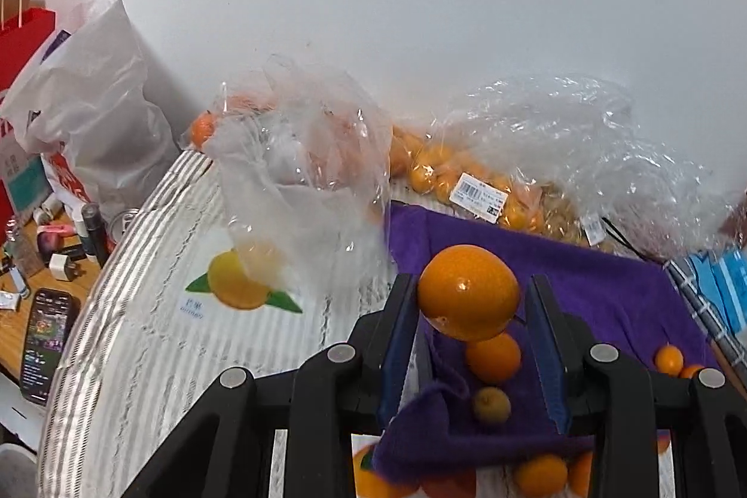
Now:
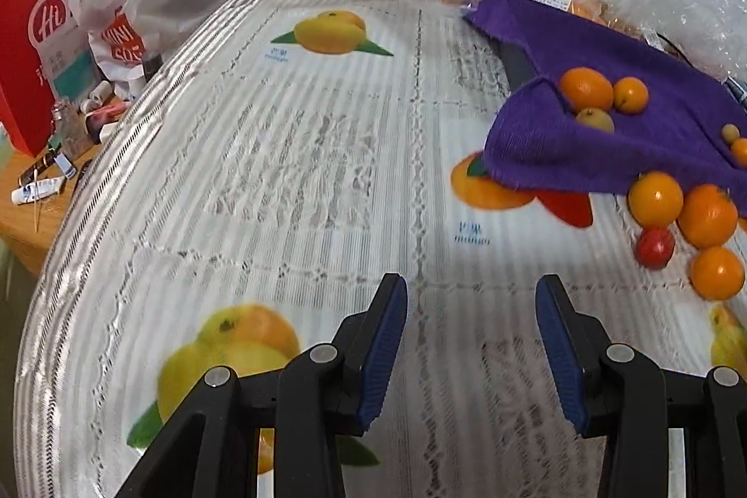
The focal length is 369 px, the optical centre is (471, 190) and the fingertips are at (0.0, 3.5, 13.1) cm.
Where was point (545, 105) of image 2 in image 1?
[432, 427]
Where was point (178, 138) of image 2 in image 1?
[118, 401]
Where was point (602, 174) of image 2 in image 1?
[490, 461]
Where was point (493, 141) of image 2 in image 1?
[382, 453]
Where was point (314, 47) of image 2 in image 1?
[227, 299]
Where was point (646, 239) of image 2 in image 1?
out of view
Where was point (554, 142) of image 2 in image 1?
[437, 456]
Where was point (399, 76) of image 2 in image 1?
[306, 345]
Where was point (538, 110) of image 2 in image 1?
[424, 433]
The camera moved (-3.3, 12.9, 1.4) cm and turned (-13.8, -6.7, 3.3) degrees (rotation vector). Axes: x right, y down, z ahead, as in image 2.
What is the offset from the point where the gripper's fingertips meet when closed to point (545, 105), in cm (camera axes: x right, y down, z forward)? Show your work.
In image 1: (432, 427)
Lens distortion: too large to triangulate
Estimated depth ≈ 18.7 cm
Right of the camera ≈ 3.9 cm
Down from the camera ≈ -4.4 cm
From the fingertips = (right, down, depth) - fingertips = (3.9, -4.4, 18.7) - (0.0, 3.5, 13.1) = (3.9, -7.9, 5.6) cm
Between the fingers? no
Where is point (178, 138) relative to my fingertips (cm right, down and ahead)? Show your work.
In image 1: (118, 401)
Lens distortion: too large to triangulate
Estimated depth ≈ 14.4 cm
Right of the camera ≈ -15.1 cm
Down from the camera ≈ -2.6 cm
From the fingertips = (right, down, depth) - fingertips = (-15.1, -2.6, 14.4) - (0.0, 3.5, 13.1) = (-15.1, -6.1, 1.3) cm
Between the fingers? no
